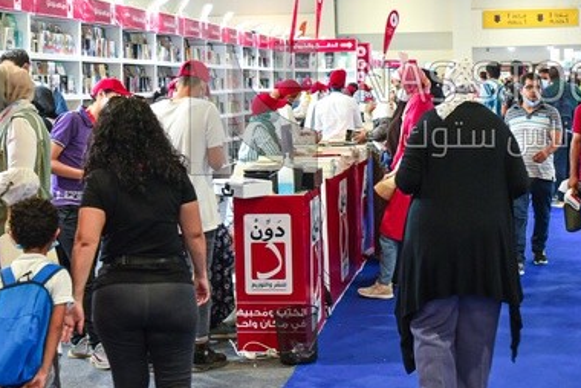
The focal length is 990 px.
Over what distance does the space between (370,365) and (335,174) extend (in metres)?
2.04

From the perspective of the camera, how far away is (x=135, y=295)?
11.7 feet

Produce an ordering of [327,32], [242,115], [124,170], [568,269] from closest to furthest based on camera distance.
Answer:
[124,170]
[568,269]
[242,115]
[327,32]

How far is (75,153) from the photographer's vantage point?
582 cm

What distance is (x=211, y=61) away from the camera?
1771 centimetres

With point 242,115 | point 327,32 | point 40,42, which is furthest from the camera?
point 327,32

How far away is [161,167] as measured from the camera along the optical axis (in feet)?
11.8

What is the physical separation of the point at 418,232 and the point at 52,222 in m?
1.49

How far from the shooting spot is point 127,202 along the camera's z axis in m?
3.56

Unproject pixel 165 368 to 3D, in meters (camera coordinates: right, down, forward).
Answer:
(-0.44, 0.63, 3.70)

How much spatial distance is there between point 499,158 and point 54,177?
110 inches

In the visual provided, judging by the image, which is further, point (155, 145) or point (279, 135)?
point (279, 135)

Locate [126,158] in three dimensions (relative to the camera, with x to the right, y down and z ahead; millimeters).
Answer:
(-573, -130, 3565)

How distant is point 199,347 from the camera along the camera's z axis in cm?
559

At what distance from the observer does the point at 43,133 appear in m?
4.92

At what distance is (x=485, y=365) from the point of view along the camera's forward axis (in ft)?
14.2

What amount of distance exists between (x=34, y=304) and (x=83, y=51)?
8.66 m

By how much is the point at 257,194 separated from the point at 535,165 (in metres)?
3.01

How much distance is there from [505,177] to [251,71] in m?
16.6

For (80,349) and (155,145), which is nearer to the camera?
(155,145)

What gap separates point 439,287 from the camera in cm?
413

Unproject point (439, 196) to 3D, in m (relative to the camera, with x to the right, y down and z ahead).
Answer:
(0.62, 0.01, 4.11)

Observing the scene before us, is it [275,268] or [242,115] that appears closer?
[275,268]
